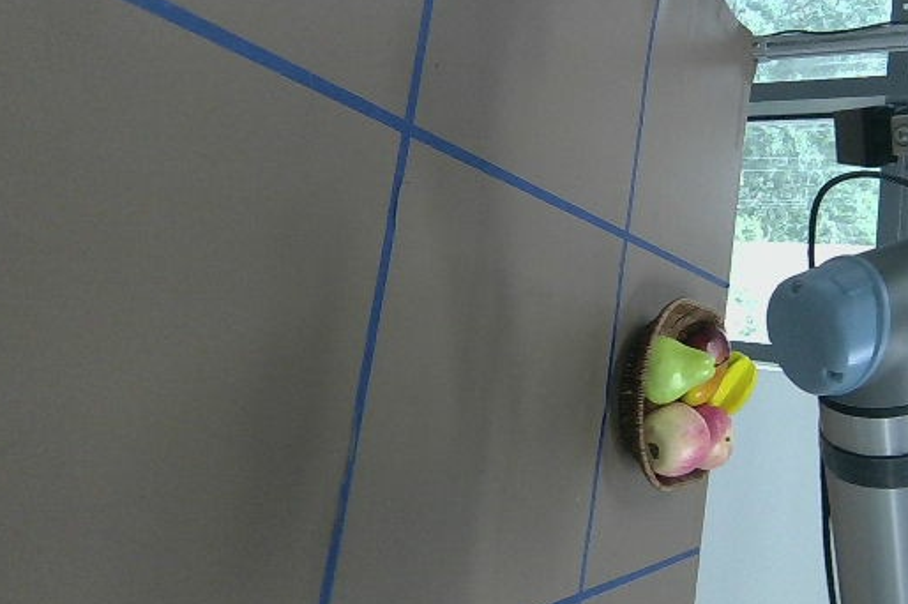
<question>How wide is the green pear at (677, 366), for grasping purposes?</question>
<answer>About 6.4 centimetres, judging by the image.</answer>
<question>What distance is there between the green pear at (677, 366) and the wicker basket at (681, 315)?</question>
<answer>11.7 centimetres</answer>
